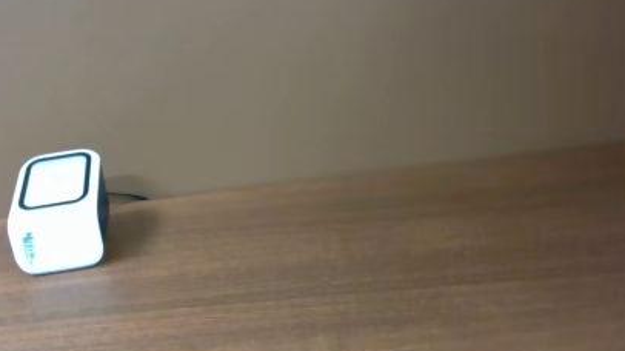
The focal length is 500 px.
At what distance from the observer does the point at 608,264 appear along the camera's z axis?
1.466 feet

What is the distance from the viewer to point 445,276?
1.435ft

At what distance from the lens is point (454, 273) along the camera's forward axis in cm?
44.2

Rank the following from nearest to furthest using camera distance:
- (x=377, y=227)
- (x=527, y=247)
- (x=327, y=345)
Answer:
(x=327, y=345) → (x=527, y=247) → (x=377, y=227)

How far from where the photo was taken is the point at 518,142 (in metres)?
0.670

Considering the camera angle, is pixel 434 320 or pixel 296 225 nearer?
pixel 434 320

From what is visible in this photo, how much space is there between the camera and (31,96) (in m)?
0.543

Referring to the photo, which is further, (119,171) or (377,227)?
(119,171)

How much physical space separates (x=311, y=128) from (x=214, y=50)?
0.486ft

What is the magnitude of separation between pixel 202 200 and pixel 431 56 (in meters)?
0.316

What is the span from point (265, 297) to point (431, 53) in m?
0.353

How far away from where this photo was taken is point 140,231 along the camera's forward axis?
0.536 meters

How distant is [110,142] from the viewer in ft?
1.905

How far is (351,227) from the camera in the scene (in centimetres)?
52.4

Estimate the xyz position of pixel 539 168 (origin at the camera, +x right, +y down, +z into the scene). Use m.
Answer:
(0.262, -0.007, 0.632)

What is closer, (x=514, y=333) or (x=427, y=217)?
(x=514, y=333)

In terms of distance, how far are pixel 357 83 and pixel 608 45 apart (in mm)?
291

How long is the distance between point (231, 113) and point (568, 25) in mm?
394

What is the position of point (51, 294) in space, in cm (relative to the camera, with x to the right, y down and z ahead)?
(-24.4, 11.2, 43.2)

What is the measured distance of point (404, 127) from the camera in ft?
2.086

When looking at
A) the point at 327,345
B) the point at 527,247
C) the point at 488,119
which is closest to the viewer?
the point at 327,345

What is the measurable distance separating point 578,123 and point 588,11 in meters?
0.133

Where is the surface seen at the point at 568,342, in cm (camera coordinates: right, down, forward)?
(17.2, 11.4, 36.1)
